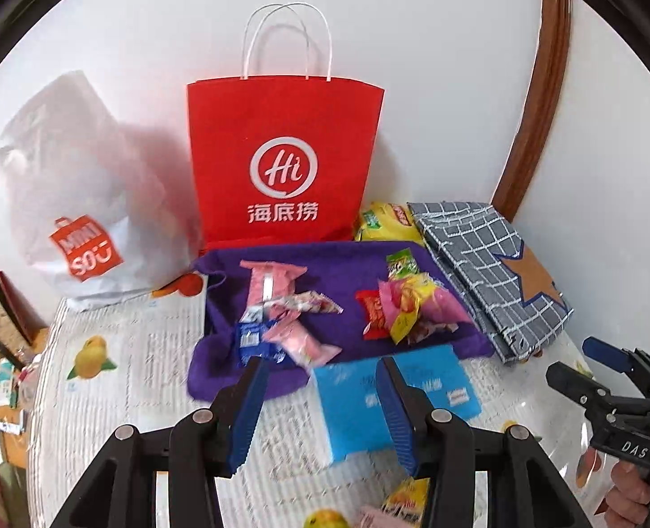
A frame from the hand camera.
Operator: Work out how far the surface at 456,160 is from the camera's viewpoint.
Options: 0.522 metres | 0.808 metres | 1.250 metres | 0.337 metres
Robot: 0.522 metres
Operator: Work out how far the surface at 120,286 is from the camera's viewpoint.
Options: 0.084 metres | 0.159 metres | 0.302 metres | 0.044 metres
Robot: 0.302 metres
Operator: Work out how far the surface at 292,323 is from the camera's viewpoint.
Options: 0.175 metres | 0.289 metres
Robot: 0.289 metres
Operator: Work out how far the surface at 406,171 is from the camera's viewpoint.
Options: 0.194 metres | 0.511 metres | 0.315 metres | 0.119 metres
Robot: 0.511 metres
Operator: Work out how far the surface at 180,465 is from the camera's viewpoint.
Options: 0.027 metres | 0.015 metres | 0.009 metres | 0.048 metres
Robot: 0.048 metres
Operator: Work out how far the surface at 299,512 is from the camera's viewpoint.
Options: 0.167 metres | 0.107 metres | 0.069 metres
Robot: 0.167 metres
